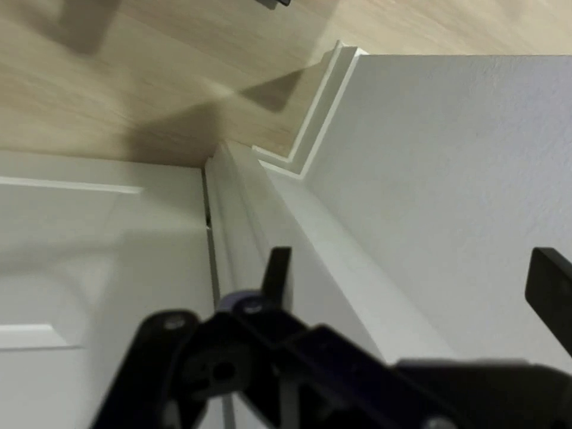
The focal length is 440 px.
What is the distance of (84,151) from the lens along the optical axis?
1.222 meters

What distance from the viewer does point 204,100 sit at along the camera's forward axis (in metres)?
1.253

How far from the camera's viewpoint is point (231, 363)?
11.6cm

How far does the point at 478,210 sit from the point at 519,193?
0.061 metres

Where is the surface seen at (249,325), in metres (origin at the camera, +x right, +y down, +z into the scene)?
(-0.009, 0.027, 0.109)

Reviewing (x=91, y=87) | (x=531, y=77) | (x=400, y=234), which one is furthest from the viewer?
(x=91, y=87)

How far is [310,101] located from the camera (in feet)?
4.319

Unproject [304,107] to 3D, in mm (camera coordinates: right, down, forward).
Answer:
(57, -323, 1321)

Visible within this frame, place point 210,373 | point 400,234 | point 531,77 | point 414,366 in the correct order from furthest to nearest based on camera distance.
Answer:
point 400,234 → point 531,77 → point 210,373 → point 414,366

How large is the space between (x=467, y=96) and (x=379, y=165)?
0.731ft

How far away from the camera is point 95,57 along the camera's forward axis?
1.164m

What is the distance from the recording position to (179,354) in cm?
10.0

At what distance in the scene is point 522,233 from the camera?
45.0 centimetres

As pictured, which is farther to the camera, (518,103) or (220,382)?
(518,103)

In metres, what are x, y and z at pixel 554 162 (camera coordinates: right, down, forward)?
(0.287, -0.056, 0.445)

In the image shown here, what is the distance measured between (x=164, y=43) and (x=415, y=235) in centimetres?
89.3

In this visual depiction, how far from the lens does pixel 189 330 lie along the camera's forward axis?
108 millimetres

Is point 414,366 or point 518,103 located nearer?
point 414,366

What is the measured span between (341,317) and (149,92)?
0.962 meters

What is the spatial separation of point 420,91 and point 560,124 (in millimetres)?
350

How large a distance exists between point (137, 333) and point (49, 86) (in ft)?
4.093

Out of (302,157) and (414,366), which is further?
(302,157)

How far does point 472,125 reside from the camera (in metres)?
0.599
